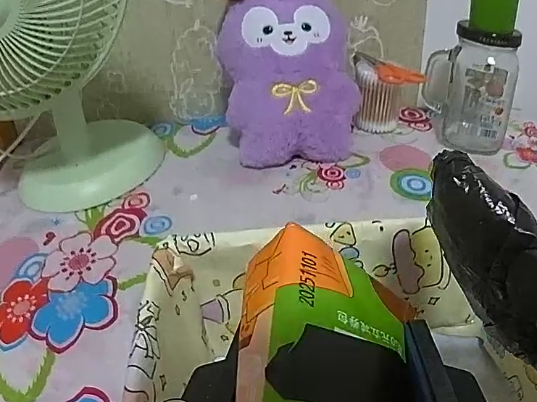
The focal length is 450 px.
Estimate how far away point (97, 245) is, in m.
0.342
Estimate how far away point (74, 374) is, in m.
0.239
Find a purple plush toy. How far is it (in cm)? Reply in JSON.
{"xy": [286, 77], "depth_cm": 41.6}
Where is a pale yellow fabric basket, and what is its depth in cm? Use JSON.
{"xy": [174, 287], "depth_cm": 19.3}
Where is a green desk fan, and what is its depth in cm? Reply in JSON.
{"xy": [14, 19], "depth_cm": 23.8}
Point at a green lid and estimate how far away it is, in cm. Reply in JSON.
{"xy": [495, 9], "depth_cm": 39.6}
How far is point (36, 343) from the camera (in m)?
0.255
